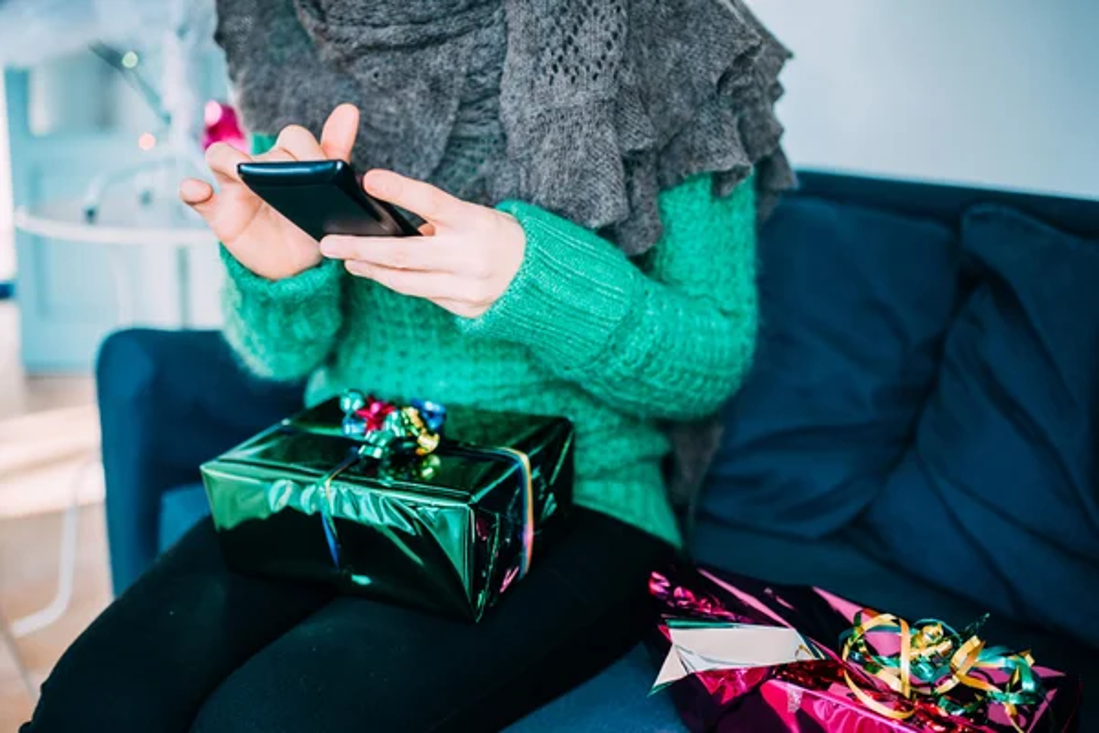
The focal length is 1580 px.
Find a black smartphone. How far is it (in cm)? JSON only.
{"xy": [325, 198], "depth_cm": 112.0}
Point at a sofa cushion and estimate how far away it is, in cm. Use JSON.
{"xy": [834, 363], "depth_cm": 154.8}
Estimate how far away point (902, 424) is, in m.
1.542
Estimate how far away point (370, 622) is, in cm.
120.9
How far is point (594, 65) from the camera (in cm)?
125.3
